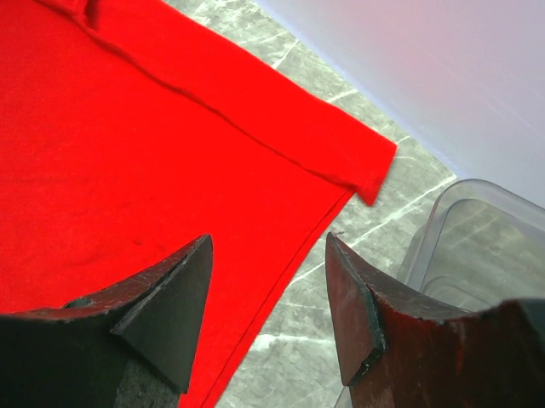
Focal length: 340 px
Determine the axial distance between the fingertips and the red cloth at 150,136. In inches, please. 7.5
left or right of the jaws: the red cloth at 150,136 left
